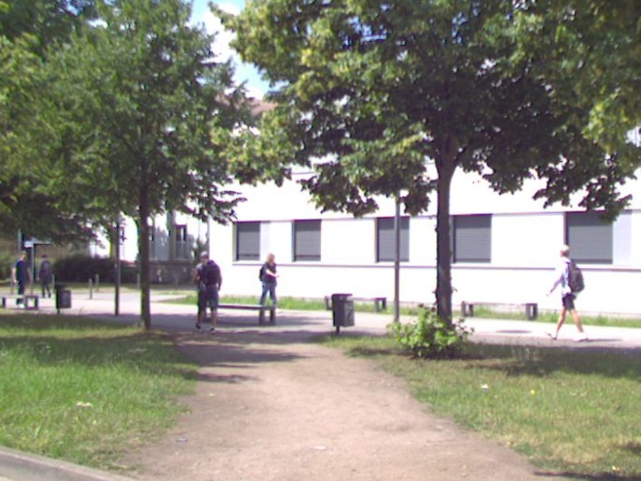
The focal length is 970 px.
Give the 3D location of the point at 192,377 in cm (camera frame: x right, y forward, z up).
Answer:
(-147, 1138, -154)

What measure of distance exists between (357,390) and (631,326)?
14.6m

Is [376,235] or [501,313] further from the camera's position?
[376,235]

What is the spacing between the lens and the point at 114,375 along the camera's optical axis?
10275 millimetres

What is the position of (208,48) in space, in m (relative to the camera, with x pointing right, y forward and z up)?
(-2.11, 18.53, 3.54)

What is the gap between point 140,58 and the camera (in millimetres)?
17980

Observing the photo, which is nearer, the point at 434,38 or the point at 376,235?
the point at 434,38

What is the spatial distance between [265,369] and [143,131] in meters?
7.42

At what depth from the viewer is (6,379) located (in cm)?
937

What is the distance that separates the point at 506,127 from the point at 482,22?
1.46 metres

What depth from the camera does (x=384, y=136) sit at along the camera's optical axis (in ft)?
45.9

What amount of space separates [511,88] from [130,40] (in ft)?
27.4

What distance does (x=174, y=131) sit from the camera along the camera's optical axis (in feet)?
62.8

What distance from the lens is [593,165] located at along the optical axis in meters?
13.7

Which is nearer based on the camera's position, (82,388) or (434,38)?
(82,388)

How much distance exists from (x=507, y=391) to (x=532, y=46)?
14.1 feet

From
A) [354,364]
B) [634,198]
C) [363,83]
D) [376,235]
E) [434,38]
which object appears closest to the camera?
[363,83]

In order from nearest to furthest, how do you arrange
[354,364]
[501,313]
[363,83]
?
[363,83]
[354,364]
[501,313]

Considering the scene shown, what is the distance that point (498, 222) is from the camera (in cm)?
2878

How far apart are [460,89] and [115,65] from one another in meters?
7.36

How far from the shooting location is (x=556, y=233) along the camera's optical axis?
27351 mm

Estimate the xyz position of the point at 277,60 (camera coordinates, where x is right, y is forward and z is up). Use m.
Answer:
(-0.62, 14.55, 2.60)

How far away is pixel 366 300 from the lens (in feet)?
96.0
